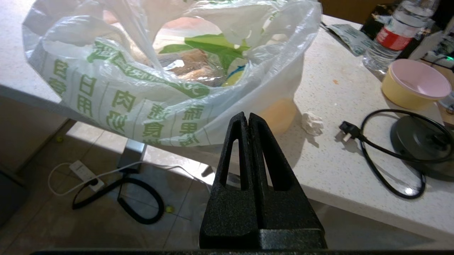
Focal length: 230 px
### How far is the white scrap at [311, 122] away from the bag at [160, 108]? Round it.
27 centimetres

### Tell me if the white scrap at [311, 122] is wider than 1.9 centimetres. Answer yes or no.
Yes.

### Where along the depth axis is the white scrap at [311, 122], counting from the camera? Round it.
42 centimetres or so.

